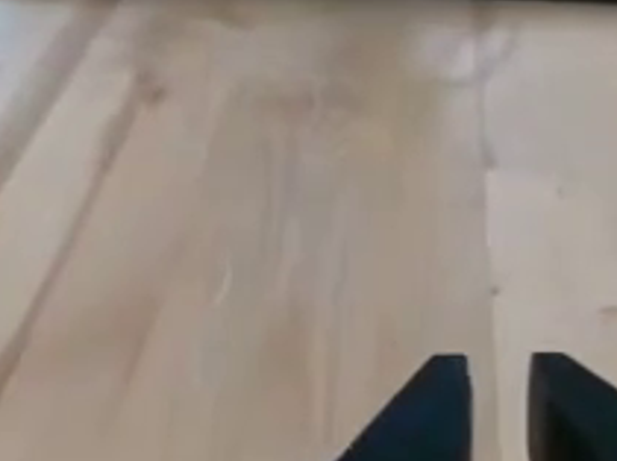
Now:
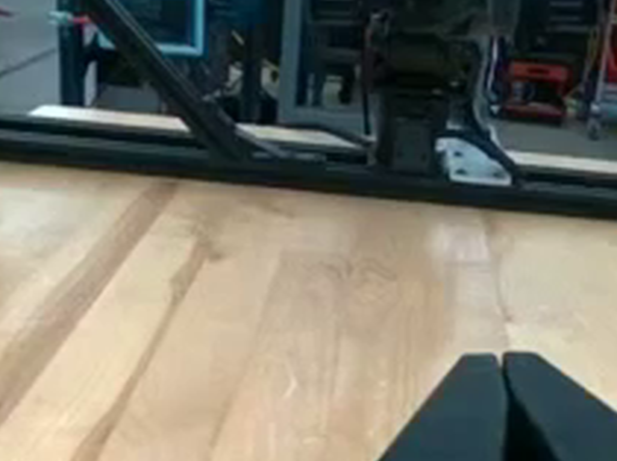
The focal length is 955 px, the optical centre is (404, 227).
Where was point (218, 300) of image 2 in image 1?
[152, 163]
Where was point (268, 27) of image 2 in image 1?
out of view
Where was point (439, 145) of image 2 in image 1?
out of view
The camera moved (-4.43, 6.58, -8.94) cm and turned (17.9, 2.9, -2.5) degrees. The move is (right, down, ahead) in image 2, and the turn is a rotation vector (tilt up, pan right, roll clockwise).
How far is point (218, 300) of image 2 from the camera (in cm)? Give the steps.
In image 1: (152, 163)
Lens distortion: small
Without the rotation = (152, 163) rotated by (-17.9, -2.9, 2.5) degrees = (88, 455)
Shift in y = 455 - 300 = 155 px
Pixels from centre = 455 - 227 = 228 px
Depth = (focal length * move down - pixels from centre * move ahead) / shift = (955 * 6.58 - 228 * (-8.94)) / 155 = (6283.9 - (-2038.32)) / 155 = 8322.22 / 155 = 53.7 cm
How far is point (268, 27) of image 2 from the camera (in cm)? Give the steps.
In image 1: out of view, so can't triangulate
Depth by eye ~ 272.1 cm
